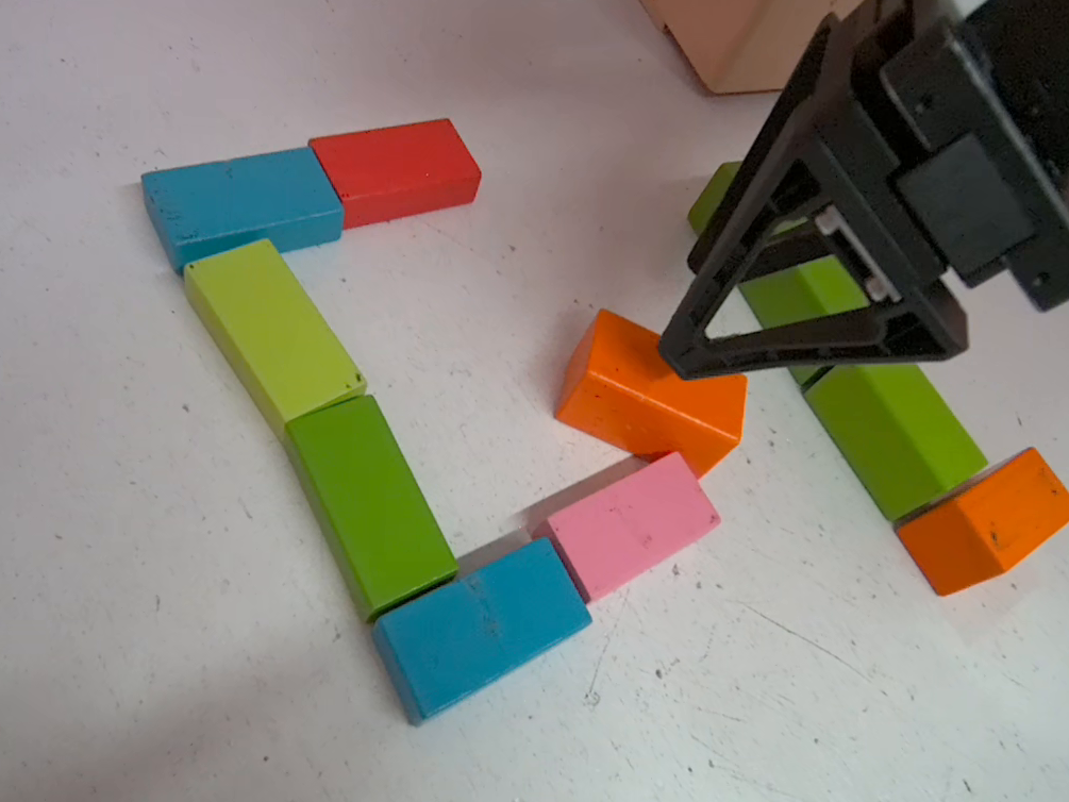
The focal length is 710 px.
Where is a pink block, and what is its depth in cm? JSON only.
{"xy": [648, 516], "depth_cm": 23.7}
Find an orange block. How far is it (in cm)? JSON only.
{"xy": [627, 396], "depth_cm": 24.1}
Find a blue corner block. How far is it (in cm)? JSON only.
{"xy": [505, 613], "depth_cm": 20.8}
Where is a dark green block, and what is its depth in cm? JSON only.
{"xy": [393, 551], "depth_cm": 20.7}
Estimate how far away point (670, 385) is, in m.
0.245
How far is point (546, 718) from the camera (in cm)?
21.5
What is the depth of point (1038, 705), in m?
0.274
